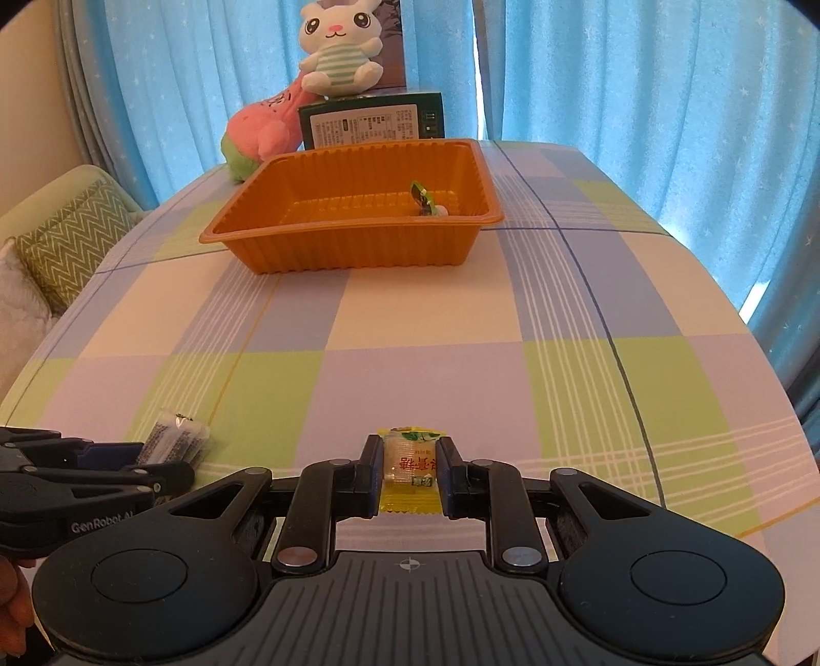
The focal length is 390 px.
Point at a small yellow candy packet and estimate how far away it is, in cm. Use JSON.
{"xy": [410, 473], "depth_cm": 12.3}
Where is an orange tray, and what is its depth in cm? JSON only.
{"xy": [354, 251], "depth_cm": 33.1}
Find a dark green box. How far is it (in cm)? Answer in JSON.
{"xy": [371, 120], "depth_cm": 46.0}
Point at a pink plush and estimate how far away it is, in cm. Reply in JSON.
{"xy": [261, 128], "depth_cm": 51.1}
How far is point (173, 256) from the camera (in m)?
0.42
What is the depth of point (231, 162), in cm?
54.1
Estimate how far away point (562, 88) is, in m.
0.61
